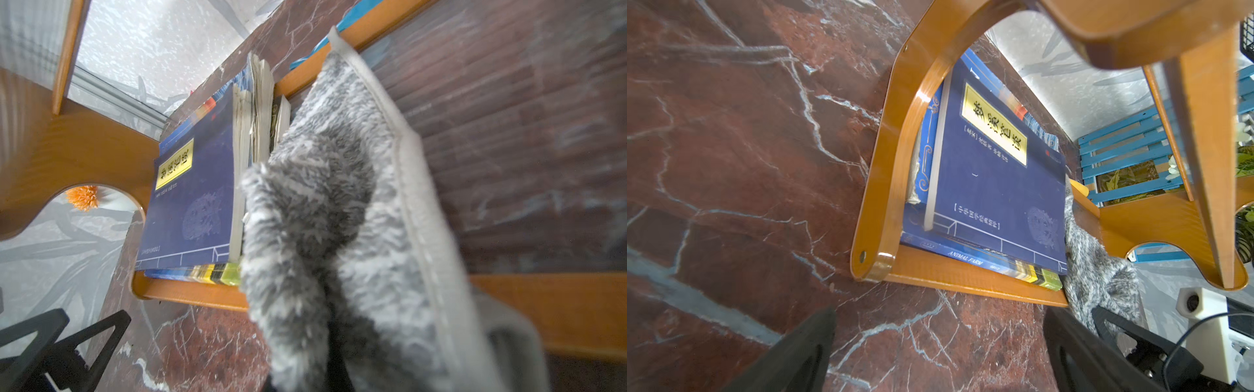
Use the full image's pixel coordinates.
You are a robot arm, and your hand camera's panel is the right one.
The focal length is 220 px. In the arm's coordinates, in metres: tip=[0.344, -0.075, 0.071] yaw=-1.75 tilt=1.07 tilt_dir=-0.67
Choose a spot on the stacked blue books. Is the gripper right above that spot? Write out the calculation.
Stacked blue books: at (993, 176)
Where the gripper would land: (876, 313)
Offset right in the image ≈ 0.064 m
Offset up in the image ≈ 0.091 m
Image right, in the arm's axes = (cos(yaw), sin(yaw)) = (cos(-1.75), sin(-1.75)) = (-0.178, -0.984)
Image up, in the arm's axes = (-sin(yaw), cos(yaw)) = (0.984, -0.178)
Move = offset right · image right + offset up · image up = 0.064 · (-0.178, -0.984) + 0.091 · (0.984, -0.178) = (0.078, -0.079) m
New position = tip + move = (0.344, -0.075) + (0.078, -0.079) = (0.422, -0.154) m
Distance to move = √(0.078² + (-0.079)²) = 0.111 m
Lined up (within 0.02 m)? 0.111 ≥ 0.02, so no
